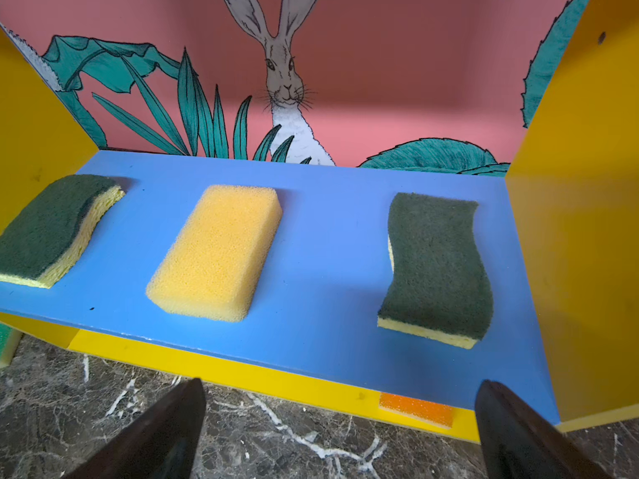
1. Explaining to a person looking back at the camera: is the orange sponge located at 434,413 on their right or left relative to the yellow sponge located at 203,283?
left
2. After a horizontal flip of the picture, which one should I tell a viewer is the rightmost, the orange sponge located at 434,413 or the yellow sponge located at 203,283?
the yellow sponge
